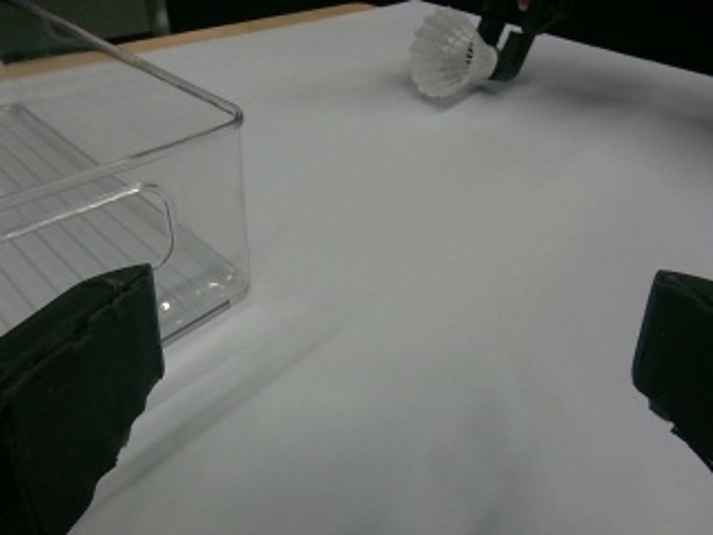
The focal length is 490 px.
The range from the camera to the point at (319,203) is 264 millimeters.
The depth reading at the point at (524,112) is 390 millimeters.
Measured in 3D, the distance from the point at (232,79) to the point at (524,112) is 238 millimeters.
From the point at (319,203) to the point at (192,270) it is 104 millimeters.
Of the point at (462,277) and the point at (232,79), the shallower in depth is the point at (462,277).
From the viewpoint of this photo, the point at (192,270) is 175 millimeters away.
